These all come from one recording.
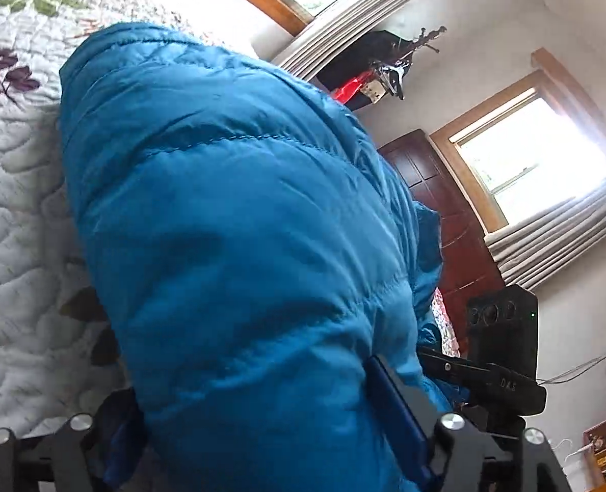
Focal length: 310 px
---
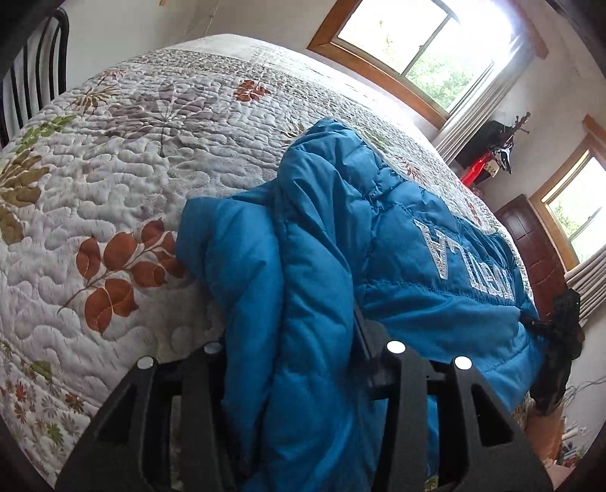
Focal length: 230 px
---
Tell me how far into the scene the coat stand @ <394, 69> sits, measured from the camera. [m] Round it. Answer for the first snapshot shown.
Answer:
Depth: 2.01 metres.
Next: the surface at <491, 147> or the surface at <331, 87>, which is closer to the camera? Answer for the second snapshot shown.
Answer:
The surface at <331, 87> sits closer.
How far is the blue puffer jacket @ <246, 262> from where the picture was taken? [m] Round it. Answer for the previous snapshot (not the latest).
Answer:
I'd say 0.08 metres.
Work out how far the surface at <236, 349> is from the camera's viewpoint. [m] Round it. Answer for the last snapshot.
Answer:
Around 0.07 metres.
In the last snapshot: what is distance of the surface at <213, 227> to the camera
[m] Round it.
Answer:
0.10 metres or so.
